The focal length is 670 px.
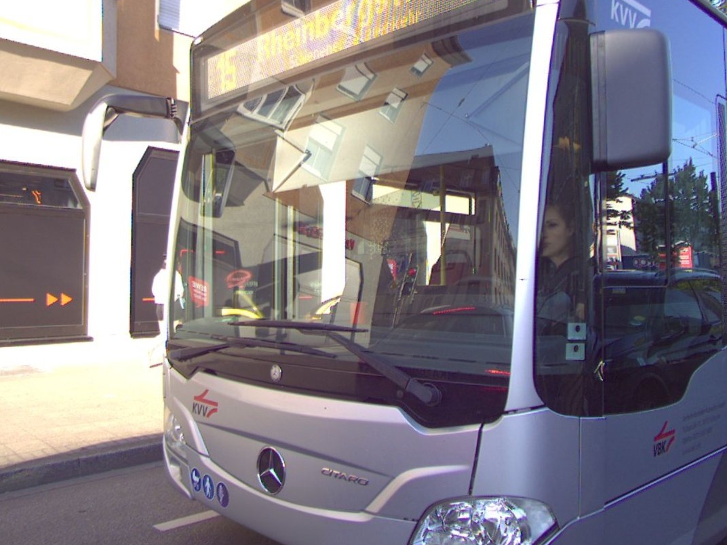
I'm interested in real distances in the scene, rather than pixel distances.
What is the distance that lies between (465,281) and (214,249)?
6.01 feet

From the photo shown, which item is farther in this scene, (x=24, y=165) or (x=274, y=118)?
(x=24, y=165)

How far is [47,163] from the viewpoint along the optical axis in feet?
29.9

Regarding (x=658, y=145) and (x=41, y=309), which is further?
(x=41, y=309)

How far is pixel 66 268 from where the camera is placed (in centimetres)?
935

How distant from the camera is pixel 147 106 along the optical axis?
12.3 ft

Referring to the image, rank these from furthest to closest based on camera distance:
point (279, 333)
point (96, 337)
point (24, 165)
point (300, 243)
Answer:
point (96, 337), point (24, 165), point (300, 243), point (279, 333)

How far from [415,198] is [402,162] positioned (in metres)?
0.65

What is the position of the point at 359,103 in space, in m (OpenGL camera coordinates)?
(-0.03, 0.75, -3.13)

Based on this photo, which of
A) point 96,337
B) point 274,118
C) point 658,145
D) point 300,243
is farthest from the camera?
point 96,337

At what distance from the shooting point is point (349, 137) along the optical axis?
3.21 metres

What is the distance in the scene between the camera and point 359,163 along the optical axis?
10.4 ft

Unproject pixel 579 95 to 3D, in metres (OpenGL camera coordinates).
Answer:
(0.72, 0.58, -2.41)

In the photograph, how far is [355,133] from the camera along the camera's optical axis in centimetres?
318

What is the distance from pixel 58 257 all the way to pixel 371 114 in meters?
7.55

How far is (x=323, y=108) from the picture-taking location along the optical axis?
308 cm

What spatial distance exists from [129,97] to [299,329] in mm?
1791

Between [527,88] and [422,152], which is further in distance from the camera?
[422,152]

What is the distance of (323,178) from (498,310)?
4.01 ft

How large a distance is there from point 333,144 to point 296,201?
153 cm

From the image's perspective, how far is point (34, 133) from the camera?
29.1 ft

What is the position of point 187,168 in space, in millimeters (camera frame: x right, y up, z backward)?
(-1053, 603, -3932)

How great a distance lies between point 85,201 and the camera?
952 centimetres
